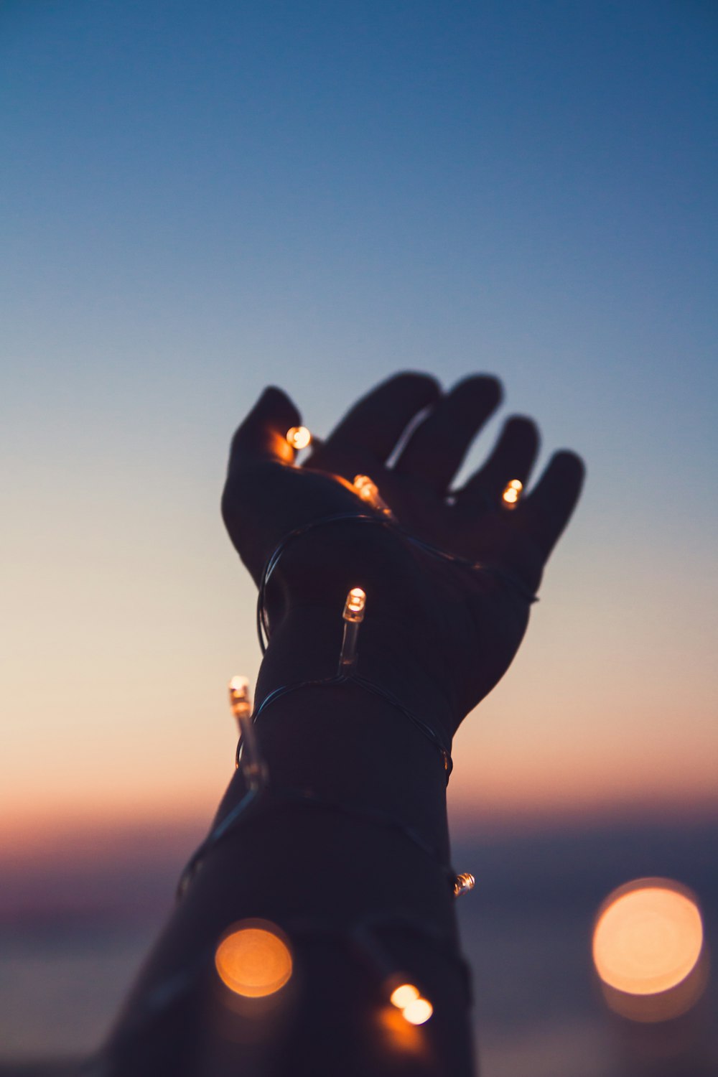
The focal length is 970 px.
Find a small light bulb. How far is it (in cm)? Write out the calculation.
Position in the image: (247, 734)
Endpoints: (236, 676), (256, 790)
Size in pixels = √((256 − 236)² + (790 − 676)²) = 116 px
Real size ≈ 2.6 cm
Distance = focal length × real size / size in pixels = 970 × 2.6 / 116 = 21.7 cm
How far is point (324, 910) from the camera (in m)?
0.193
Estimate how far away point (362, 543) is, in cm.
31.1
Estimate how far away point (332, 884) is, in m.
0.198
